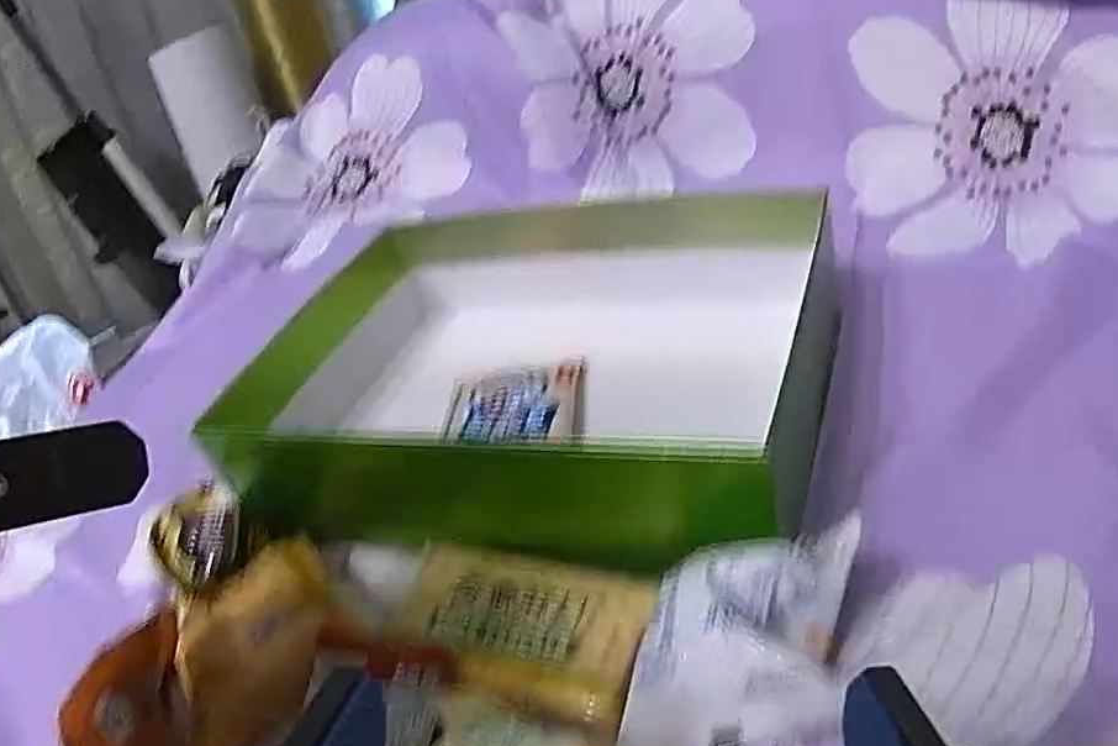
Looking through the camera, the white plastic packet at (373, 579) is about 13 in away.
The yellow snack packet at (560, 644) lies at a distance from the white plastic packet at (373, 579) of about 4 in.
